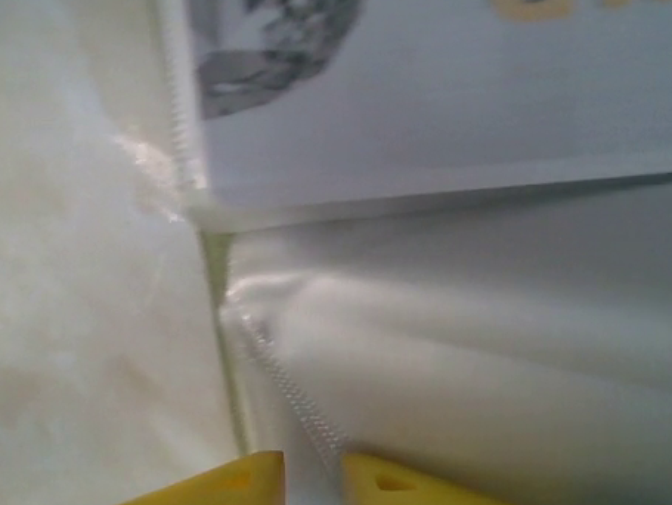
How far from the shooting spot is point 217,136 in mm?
77

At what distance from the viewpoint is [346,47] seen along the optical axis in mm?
71

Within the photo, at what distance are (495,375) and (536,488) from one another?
0.70 inches

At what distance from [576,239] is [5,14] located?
9.4 cm

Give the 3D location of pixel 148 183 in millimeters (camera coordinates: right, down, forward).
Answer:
(-31, -11, 95)

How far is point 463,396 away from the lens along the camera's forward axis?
8.3cm

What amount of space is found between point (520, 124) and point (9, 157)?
84mm

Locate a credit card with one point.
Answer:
(476,49)

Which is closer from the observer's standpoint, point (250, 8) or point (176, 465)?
point (250, 8)

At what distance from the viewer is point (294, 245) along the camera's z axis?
8.7 cm

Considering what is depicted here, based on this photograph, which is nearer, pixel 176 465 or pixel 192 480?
pixel 192 480

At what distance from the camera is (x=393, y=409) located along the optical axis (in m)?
0.088

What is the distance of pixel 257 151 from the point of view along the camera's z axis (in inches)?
3.01

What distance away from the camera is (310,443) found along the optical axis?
95 millimetres

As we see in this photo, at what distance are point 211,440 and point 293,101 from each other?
0.208 ft

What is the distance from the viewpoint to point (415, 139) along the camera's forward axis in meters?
0.073

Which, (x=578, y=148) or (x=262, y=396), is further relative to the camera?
(x=262, y=396)

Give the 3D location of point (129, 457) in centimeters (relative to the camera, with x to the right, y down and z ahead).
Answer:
(-3.9, 3.9, 10.8)

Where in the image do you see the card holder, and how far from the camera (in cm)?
[505,344], 7.9 cm
